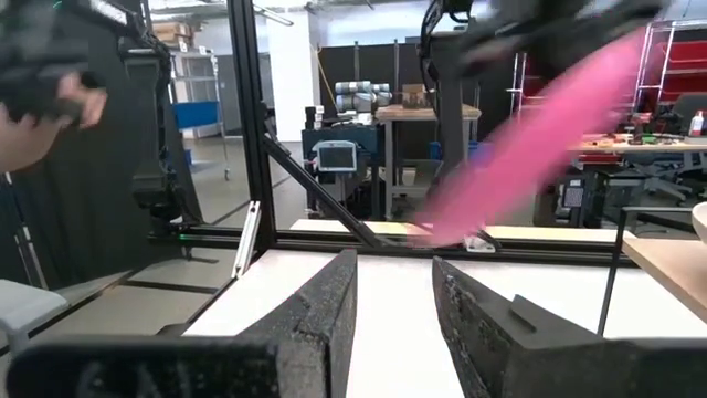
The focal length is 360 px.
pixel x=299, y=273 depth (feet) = 2.0
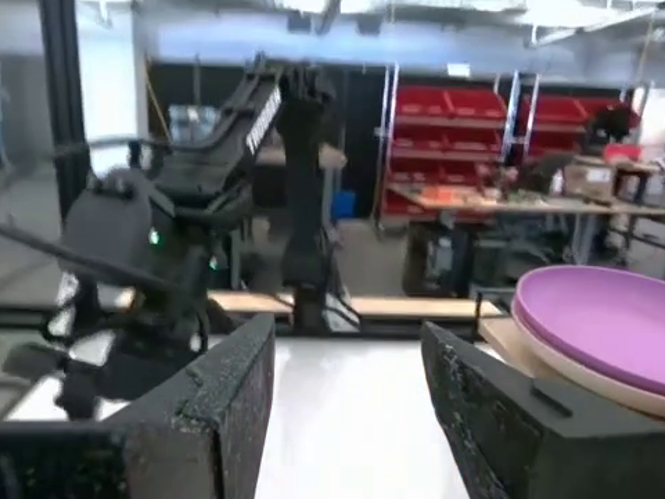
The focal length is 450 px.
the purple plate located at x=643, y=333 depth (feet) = 1.4
